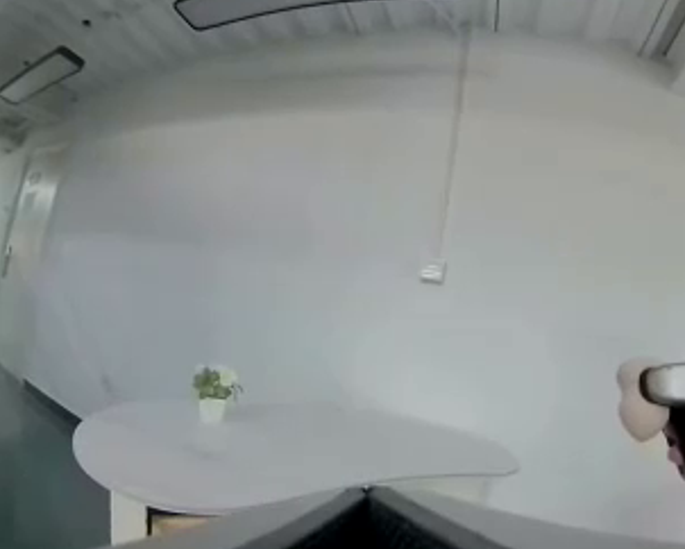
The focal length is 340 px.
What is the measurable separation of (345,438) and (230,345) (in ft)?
2.951

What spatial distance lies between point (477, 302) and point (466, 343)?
167mm

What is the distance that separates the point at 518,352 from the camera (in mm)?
1175

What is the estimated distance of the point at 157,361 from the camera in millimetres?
1733

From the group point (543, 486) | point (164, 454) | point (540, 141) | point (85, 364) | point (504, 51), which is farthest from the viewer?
point (85, 364)

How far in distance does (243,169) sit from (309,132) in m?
0.392

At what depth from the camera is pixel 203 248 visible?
5.782ft

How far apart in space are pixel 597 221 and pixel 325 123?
51.53 inches

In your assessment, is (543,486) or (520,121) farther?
(520,121)

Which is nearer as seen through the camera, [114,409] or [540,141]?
[114,409]

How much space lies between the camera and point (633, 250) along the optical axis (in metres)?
1.095

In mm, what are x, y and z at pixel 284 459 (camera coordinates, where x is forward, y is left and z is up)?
(680, 133, -402)

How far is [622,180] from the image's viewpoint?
3.799 feet

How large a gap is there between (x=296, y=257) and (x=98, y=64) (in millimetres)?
2439

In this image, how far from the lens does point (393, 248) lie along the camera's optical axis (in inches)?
56.03

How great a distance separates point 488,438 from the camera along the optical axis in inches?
44.17

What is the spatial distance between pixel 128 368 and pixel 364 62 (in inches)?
84.10

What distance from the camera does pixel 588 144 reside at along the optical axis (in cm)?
123.3

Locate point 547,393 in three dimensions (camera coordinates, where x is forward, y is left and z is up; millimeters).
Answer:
(1106, -774, -435)

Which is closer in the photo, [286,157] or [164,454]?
[164,454]

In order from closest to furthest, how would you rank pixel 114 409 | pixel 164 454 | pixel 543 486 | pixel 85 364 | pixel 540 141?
pixel 164 454
pixel 114 409
pixel 543 486
pixel 540 141
pixel 85 364

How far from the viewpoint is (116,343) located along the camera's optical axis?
6.152 feet

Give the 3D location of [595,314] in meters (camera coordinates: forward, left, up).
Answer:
(1.104, -0.960, -0.128)
